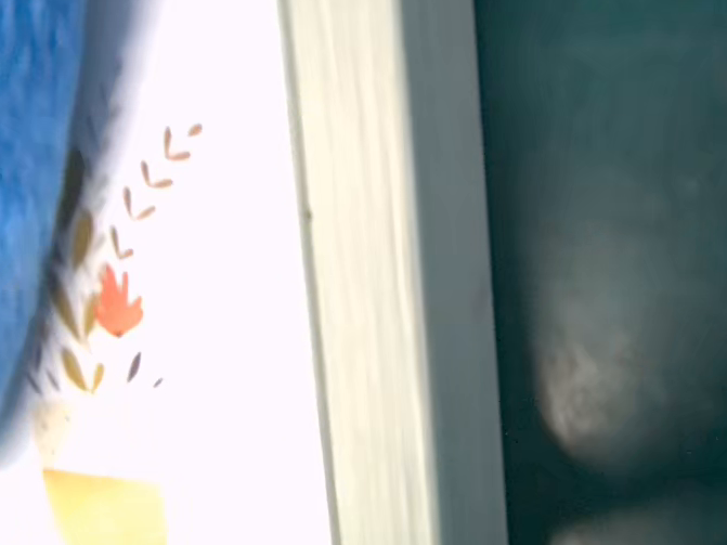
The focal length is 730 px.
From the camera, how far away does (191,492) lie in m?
0.118

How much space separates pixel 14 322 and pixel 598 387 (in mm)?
83

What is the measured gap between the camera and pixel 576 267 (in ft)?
0.300

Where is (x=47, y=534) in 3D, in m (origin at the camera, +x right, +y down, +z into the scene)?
(-0.058, 0.046, 0.139)

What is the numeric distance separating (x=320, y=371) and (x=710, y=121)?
0.054 m

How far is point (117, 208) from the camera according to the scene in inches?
4.63

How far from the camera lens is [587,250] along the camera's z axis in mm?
91

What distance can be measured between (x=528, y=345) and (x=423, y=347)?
0.019 meters

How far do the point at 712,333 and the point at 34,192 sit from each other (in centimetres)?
9.1

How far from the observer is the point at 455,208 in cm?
8.8

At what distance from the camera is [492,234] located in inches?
3.78

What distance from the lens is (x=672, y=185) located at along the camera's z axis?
8.5 centimetres

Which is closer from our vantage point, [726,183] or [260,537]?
[726,183]

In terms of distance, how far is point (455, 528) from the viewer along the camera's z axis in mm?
86

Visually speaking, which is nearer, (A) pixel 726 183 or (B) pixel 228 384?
(A) pixel 726 183

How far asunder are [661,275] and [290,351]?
2.01 inches

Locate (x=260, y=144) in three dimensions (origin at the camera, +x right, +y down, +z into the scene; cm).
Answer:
(-1.3, -1.6, 10.3)

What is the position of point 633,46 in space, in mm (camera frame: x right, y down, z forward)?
(32, -25, 86)

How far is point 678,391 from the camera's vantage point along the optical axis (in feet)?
0.283

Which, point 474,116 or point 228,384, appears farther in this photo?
point 228,384
